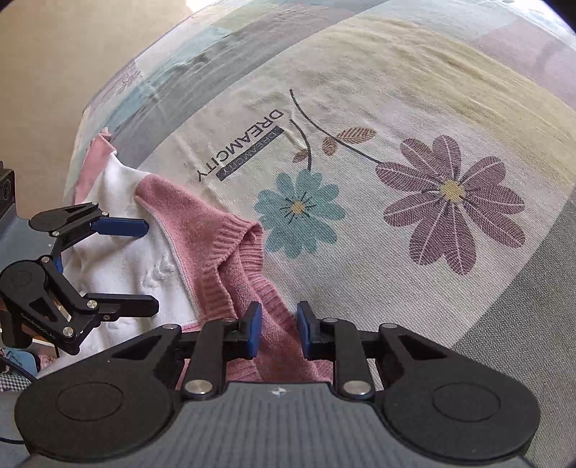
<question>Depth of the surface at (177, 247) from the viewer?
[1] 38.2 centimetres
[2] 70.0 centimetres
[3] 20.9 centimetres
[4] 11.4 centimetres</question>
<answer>[3]</answer>
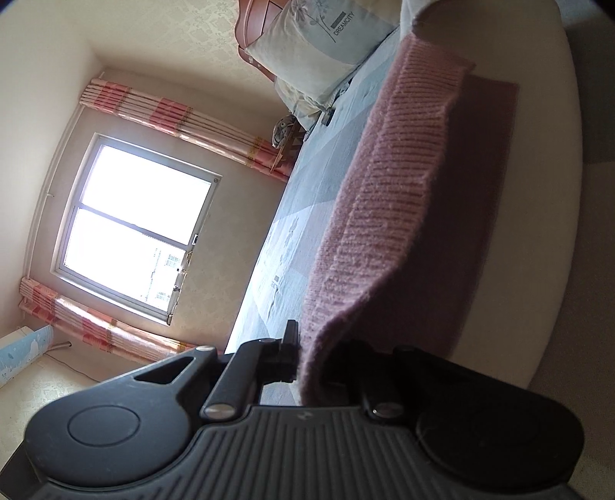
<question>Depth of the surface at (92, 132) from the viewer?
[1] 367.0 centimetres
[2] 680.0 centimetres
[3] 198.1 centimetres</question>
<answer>[3]</answer>
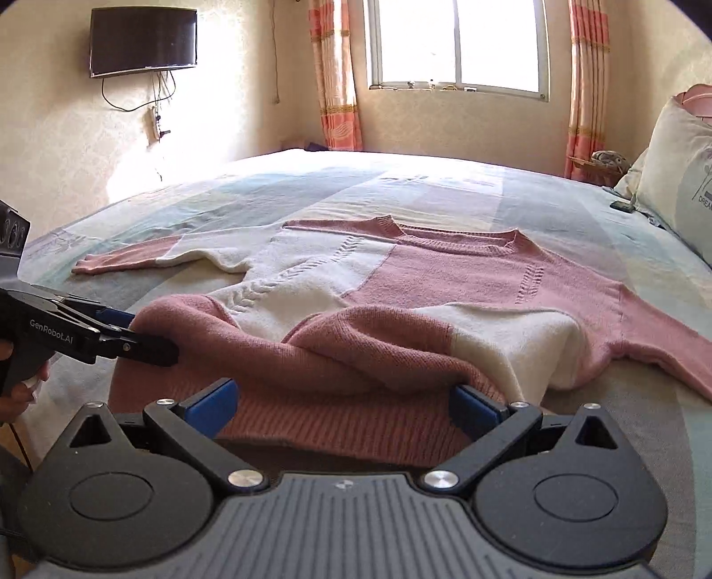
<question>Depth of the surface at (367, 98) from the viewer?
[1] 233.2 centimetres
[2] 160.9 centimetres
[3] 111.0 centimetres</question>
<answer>[1]</answer>
